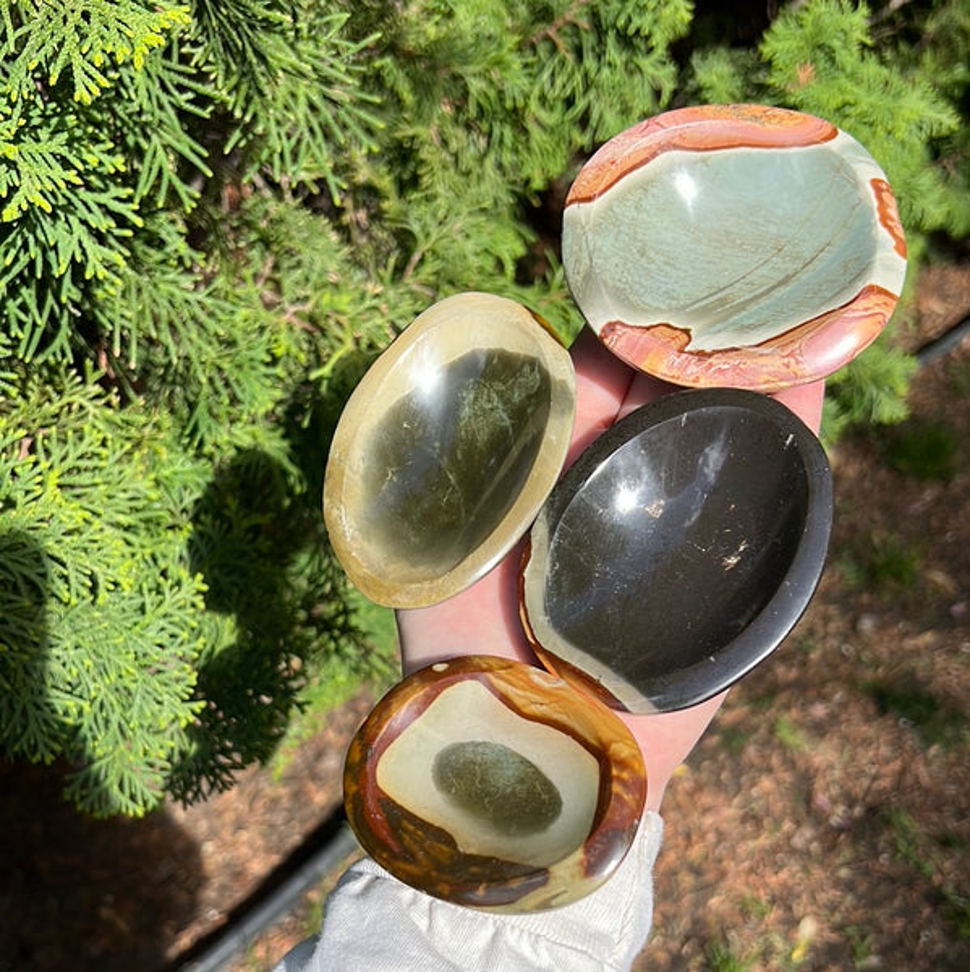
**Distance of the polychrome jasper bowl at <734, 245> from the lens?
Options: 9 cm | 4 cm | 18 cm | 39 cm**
39 cm

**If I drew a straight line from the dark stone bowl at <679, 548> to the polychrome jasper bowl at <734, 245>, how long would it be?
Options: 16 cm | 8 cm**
8 cm

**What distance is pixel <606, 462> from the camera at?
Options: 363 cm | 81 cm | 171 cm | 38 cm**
38 cm

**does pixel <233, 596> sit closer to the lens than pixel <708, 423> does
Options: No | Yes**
No

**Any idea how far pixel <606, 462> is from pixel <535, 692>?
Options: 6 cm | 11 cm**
6 cm

